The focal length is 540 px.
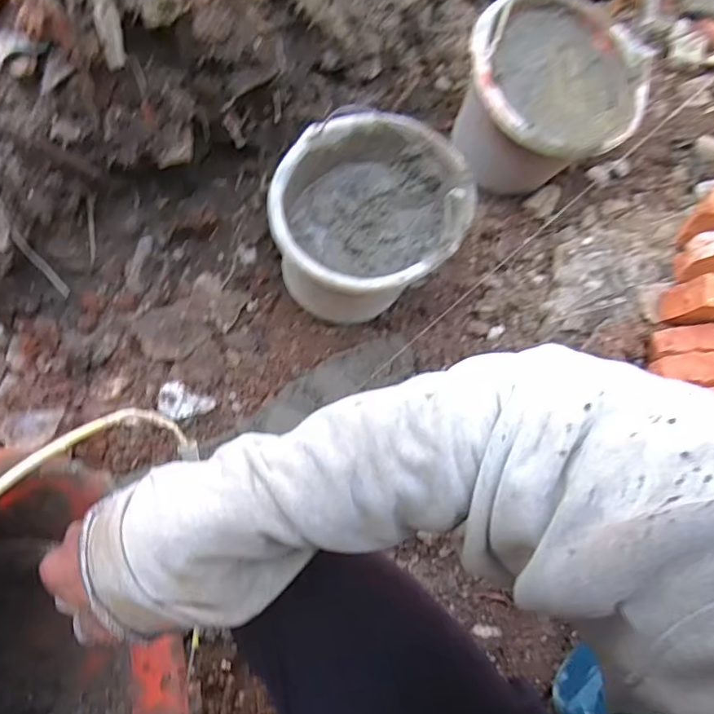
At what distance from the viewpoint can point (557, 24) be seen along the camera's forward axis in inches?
38.54

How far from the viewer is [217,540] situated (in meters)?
0.263

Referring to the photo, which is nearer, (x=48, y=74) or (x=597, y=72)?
(x=48, y=74)

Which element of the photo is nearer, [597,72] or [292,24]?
[292,24]

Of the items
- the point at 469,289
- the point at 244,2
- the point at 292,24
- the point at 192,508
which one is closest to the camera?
the point at 192,508

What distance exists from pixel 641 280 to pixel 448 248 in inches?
11.27

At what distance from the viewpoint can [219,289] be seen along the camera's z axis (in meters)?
0.880

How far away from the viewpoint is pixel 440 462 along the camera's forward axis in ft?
0.905

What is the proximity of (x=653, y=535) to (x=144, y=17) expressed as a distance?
0.680 metres

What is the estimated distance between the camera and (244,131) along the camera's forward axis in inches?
31.73

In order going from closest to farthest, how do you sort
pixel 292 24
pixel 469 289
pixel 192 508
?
pixel 192 508 → pixel 292 24 → pixel 469 289

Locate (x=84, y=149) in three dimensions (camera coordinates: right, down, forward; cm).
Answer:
(-35.6, -26.4, 68.4)

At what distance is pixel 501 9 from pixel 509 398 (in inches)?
31.40

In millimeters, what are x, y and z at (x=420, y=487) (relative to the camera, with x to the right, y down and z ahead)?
(30, 69, 281)

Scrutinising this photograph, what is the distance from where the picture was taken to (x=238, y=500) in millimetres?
264

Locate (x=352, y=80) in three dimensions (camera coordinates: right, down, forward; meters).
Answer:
(-0.020, -0.429, 0.921)

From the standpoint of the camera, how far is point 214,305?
854mm

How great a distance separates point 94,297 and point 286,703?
636mm

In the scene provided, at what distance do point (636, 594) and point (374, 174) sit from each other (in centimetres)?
73.6

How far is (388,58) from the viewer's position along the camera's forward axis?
37.39 inches

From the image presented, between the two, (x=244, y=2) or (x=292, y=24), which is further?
(x=292, y=24)

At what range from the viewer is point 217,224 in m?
0.864

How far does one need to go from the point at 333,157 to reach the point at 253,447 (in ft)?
2.039
